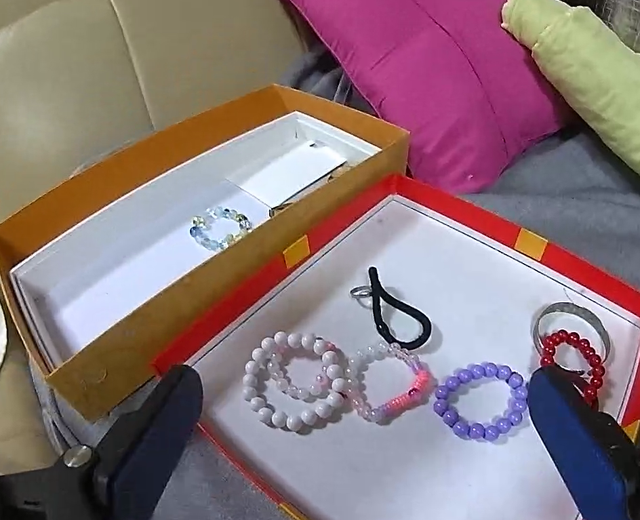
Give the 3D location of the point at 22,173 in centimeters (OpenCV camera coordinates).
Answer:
(-31.6, -8.7, 34.9)

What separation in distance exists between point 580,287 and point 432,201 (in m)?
0.15

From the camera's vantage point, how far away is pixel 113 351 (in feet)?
0.76

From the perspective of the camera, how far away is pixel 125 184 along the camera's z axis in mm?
381

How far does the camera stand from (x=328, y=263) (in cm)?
33.2

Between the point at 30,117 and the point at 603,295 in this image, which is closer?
the point at 603,295

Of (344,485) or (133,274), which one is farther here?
(133,274)

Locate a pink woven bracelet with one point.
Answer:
(390,388)

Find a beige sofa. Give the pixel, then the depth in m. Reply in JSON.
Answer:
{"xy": [58, 60], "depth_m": 0.355}

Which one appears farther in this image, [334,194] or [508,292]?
[334,194]

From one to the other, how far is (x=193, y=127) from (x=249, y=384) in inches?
11.36

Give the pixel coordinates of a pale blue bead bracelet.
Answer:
(221,227)

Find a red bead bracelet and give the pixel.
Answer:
(570,358)

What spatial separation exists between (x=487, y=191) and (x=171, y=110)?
0.36m

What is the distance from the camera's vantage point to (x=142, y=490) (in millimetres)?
71

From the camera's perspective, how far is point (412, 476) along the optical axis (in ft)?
0.68

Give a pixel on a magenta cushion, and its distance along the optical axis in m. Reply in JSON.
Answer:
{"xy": [431, 60], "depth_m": 0.399}

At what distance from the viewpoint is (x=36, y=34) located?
1.100 feet

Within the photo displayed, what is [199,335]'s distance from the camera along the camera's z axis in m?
0.27

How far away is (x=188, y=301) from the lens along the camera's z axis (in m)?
0.26

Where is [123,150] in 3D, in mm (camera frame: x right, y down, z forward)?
(-197, -106, 371)

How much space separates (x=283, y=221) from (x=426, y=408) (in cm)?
16.2

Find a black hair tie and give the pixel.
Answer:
(397, 317)
